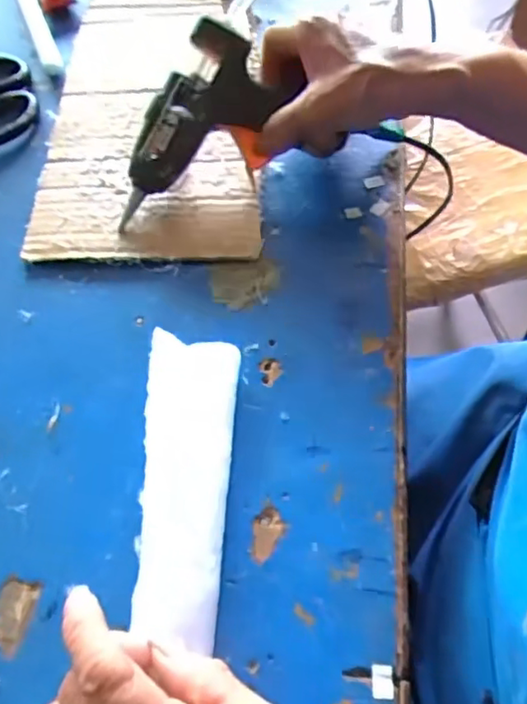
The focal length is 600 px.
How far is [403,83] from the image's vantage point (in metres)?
0.318

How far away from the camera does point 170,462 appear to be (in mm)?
284

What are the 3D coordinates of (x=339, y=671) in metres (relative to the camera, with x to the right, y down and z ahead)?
(0.033, 0.137, 0.265)

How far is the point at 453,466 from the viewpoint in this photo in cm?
35.9

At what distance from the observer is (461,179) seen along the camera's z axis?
0.657 m

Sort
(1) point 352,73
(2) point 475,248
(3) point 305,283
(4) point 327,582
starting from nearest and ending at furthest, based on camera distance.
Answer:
1. (4) point 327,582
2. (1) point 352,73
3. (3) point 305,283
4. (2) point 475,248

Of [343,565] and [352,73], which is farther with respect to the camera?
[352,73]

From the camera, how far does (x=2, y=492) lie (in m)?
0.310

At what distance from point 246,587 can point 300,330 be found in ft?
0.448

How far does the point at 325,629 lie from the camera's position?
273 mm

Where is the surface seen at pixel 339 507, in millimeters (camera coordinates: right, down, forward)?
(37, 75, 297)

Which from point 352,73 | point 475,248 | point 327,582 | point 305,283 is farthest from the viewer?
point 475,248

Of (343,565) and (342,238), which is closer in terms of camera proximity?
(343,565)

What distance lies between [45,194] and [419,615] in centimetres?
33.7

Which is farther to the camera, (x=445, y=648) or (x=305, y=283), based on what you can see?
(x=305, y=283)

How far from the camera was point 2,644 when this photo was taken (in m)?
0.279

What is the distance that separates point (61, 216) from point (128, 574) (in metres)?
0.224

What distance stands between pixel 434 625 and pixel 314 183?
268mm

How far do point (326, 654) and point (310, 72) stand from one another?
0.308 meters

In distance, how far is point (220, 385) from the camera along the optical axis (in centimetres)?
30.8

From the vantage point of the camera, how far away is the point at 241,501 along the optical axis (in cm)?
30.1

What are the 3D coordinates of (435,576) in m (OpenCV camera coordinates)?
(0.091, 0.119, 0.326)

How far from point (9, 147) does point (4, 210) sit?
0.053 m
